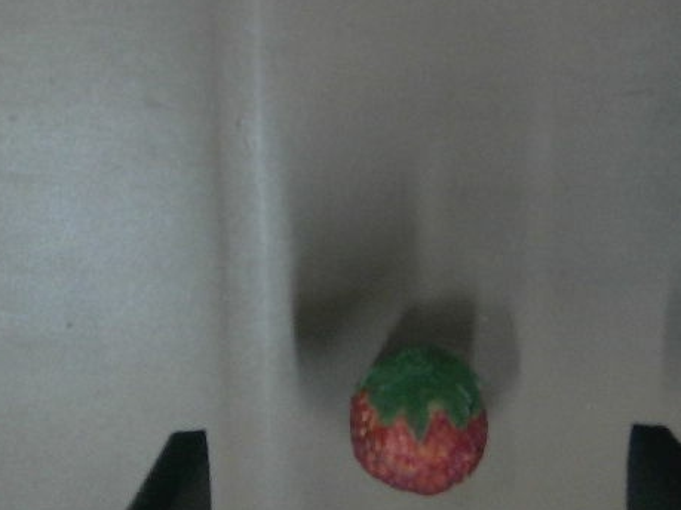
Operator: How wide should I open the fingers to get around the red strawberry at (417, 414)?
Robot: 31 millimetres
Operator: Tell me the distance from the viewpoint to the red strawberry at (417, 414).
Robot: 150 millimetres
